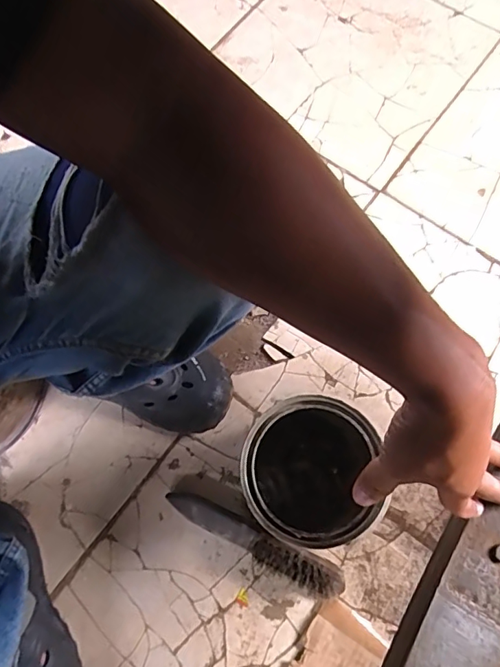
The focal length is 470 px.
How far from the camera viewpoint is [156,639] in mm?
575

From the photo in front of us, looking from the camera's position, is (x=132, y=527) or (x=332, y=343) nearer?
(x=332, y=343)

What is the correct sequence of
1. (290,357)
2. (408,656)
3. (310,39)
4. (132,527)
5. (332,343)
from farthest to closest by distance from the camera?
1. (310,39)
2. (290,357)
3. (132,527)
4. (408,656)
5. (332,343)

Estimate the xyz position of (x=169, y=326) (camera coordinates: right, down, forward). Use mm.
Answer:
(-51, -5, 301)

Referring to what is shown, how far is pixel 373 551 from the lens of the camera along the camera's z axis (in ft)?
1.97

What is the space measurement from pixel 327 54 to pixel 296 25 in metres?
0.08

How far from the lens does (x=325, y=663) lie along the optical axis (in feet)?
1.83

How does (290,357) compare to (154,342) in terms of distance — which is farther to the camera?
(290,357)

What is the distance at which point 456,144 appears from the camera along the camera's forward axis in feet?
2.54

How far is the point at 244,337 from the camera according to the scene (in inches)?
27.44

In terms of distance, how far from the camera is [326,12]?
0.83 meters

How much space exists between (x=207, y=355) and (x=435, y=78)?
0.62 m

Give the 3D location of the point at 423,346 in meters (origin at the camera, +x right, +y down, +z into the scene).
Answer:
(0.091, 0.007, 0.248)

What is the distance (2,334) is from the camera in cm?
33.7

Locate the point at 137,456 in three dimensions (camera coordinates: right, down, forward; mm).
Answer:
(-151, 165, 633)

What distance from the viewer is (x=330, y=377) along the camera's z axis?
0.68 metres

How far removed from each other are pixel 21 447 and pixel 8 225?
41.9 centimetres

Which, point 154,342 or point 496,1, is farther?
point 496,1

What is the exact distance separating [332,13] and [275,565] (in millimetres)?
885

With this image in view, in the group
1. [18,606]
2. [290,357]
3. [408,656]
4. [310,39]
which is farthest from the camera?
[310,39]

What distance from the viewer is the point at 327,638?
0.56 m

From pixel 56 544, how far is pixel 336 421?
15.44 inches

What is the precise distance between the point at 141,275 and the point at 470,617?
0.35 m
